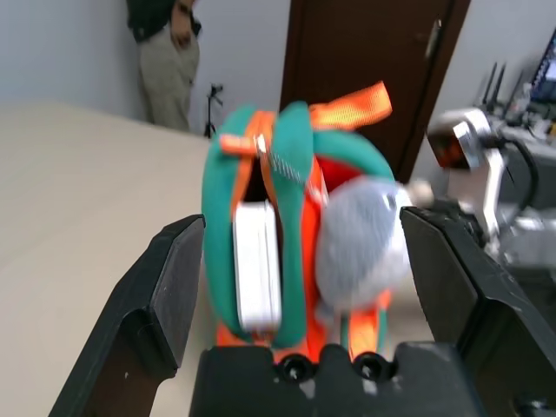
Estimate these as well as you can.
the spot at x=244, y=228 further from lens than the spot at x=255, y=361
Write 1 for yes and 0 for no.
1
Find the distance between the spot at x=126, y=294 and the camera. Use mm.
Roughly 81 mm.
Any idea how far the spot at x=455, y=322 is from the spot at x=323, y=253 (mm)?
Roughly 146 mm.
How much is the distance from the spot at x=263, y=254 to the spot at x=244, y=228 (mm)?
Roughly 22 mm.
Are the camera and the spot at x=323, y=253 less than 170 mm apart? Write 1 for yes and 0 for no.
0
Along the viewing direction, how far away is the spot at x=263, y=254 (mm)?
Roughly 231 mm.
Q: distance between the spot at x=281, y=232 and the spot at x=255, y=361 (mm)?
Roughly 173 mm.
